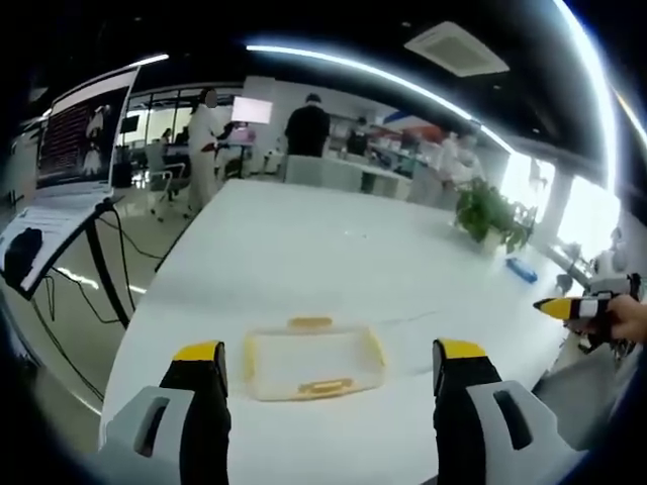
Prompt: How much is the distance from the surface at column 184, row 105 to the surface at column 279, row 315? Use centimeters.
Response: 526.4 centimeters.

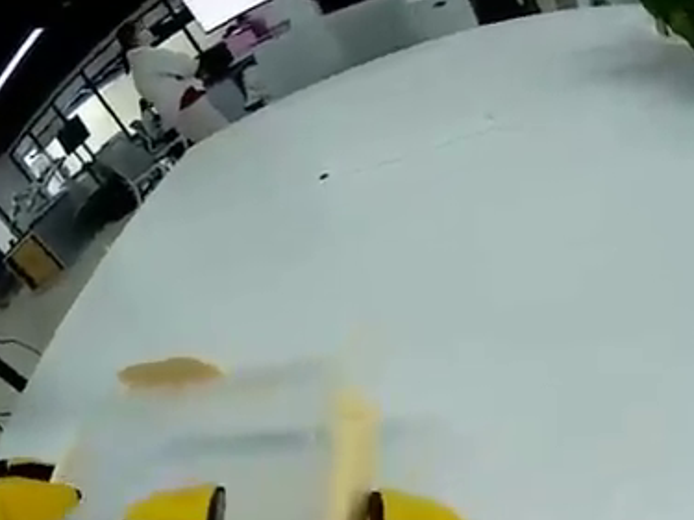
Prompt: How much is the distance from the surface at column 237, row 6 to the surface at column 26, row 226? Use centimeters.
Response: 376.5 centimeters.

